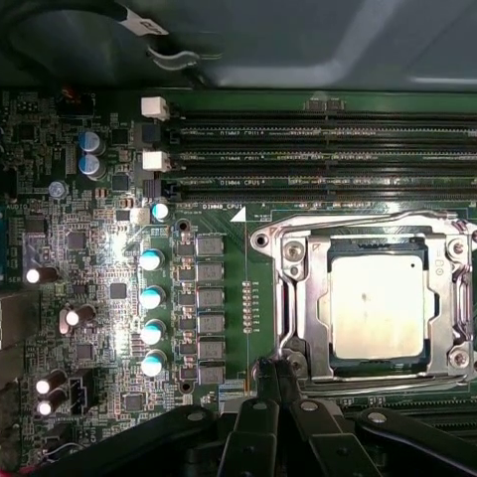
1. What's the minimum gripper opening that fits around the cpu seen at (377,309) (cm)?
To fit around the cpu seen at (377,309), the fingers should spread 4.0 centimetres.
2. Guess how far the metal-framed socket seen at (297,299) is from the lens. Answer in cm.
Relative to the camera, the metal-framed socket seen at (297,299) sits at a depth of 16.2 centimetres.
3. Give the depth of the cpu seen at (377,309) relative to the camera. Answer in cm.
The cpu seen at (377,309) sits 16.2 centimetres from the camera.
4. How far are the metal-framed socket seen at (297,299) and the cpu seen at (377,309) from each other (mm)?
As the crow flies, the metal-framed socket seen at (297,299) to the cpu seen at (377,309) is 33 millimetres.
